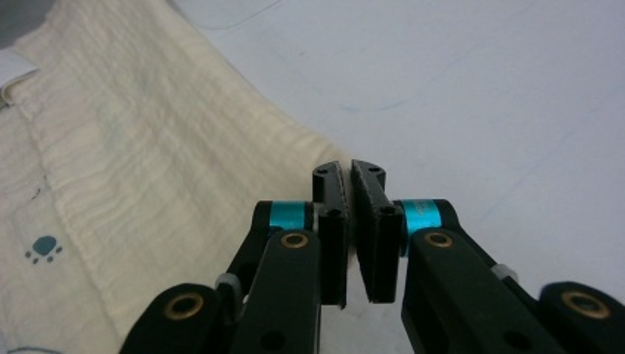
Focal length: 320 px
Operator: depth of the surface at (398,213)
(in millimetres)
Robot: 76 millimetres
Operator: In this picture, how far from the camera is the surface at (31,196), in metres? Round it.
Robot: 0.18 metres
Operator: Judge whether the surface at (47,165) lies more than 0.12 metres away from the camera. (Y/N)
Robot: Y
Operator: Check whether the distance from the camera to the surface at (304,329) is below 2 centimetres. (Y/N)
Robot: N
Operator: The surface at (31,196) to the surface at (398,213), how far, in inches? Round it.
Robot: 8 inches
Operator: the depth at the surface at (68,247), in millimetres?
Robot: 163 millimetres
